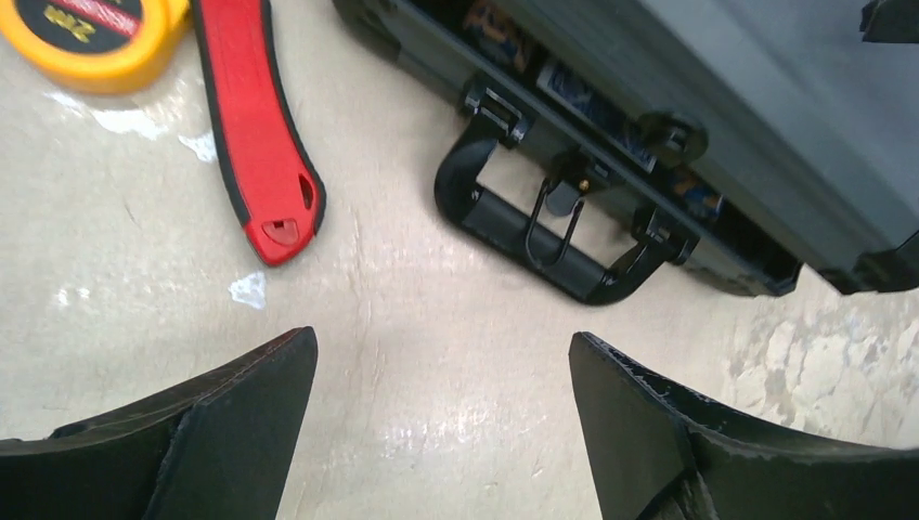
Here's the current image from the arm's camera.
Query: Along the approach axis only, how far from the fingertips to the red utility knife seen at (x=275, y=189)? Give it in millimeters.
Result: 80 millimeters
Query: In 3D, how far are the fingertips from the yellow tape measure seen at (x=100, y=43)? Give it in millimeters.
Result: 179 millimeters
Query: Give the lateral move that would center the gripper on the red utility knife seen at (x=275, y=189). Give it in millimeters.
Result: left by 76 millimeters
